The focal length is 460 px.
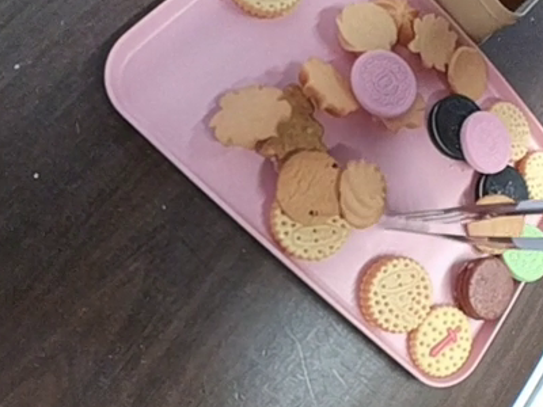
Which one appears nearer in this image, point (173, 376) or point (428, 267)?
point (173, 376)

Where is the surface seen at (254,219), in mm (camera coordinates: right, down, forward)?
(-10, 9, 258)

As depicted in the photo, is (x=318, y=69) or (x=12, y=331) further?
(x=318, y=69)

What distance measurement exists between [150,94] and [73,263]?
103mm

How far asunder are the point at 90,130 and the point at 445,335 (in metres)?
0.254

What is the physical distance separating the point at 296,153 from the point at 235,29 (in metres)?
0.090

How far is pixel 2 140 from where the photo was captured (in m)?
0.231

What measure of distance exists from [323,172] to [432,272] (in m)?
0.103

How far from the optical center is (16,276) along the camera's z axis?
225mm

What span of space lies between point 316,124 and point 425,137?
0.084m

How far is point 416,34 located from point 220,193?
0.171 m

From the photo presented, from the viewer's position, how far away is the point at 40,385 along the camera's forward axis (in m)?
0.219

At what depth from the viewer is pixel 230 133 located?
24.7 cm

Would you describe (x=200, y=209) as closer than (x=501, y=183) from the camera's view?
Yes

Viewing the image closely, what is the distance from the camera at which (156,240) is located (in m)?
0.247

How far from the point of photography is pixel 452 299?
28.7 centimetres

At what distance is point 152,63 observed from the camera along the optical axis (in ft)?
0.835

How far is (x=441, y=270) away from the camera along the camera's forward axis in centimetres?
28.7

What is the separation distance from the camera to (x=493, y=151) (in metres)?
0.291

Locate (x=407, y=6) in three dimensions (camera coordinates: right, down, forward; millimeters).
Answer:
(96, -144, 300)

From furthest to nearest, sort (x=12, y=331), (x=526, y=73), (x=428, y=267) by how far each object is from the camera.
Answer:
1. (x=526, y=73)
2. (x=428, y=267)
3. (x=12, y=331)

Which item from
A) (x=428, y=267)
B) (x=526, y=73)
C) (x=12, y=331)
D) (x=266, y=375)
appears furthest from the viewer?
(x=526, y=73)

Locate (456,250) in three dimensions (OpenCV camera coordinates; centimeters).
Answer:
(12.6, 3.1, 29.2)
